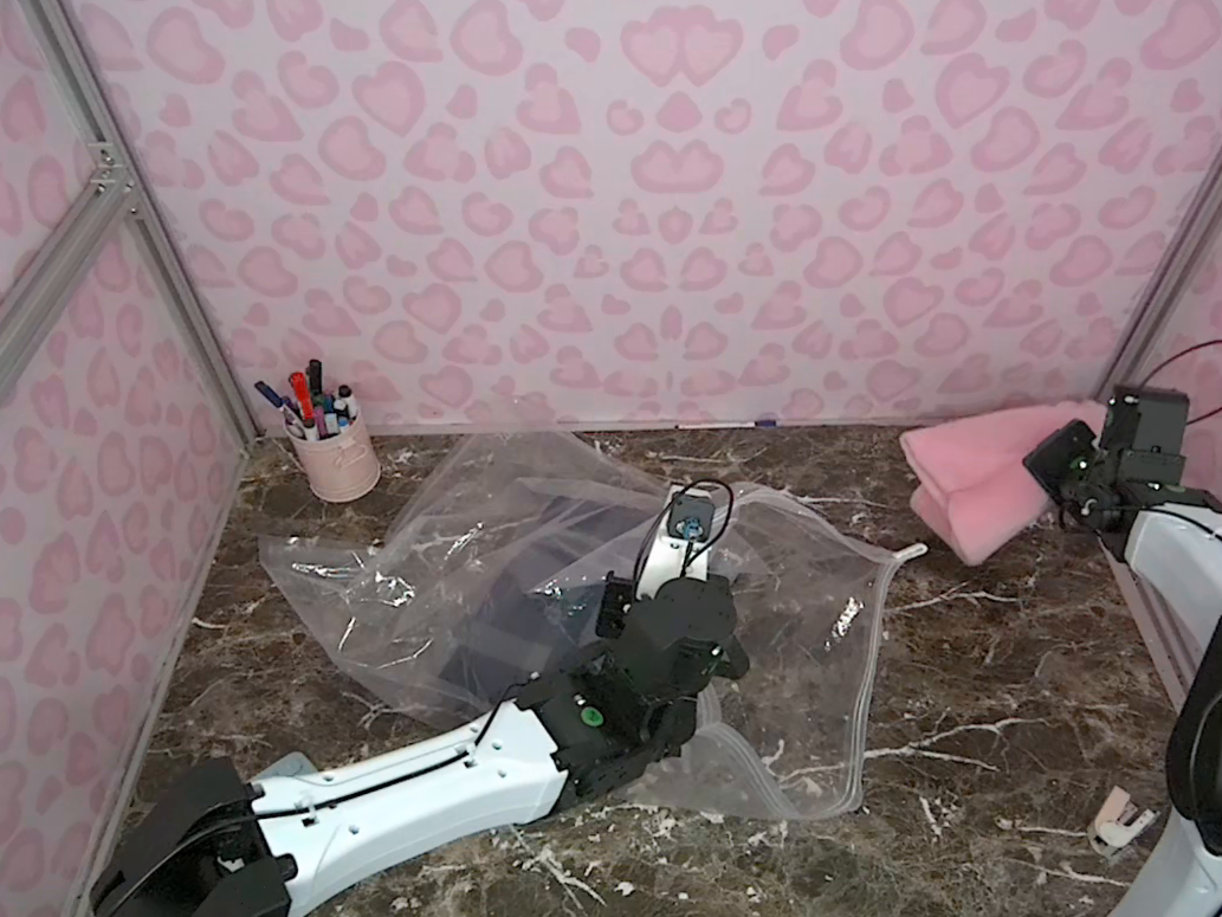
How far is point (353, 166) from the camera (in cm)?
98.2
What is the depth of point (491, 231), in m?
1.041
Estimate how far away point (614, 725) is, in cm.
58.8
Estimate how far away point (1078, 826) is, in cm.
87.9
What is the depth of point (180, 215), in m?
1.016
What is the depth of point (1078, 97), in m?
0.928
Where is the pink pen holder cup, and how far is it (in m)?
(347, 464), 1.104 m
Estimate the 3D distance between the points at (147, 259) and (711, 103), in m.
0.661
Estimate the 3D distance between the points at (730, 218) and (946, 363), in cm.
37.7
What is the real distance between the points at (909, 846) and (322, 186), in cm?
94.2
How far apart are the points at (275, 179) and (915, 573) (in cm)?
87.3
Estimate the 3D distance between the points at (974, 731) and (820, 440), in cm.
44.4
